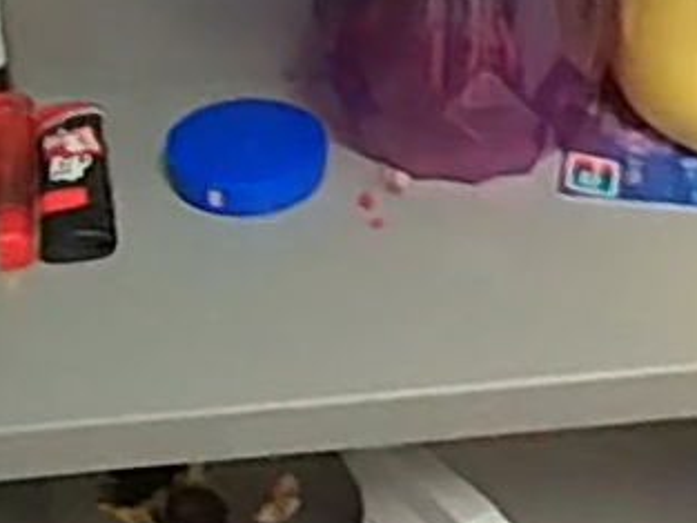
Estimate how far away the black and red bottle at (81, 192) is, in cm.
44.6
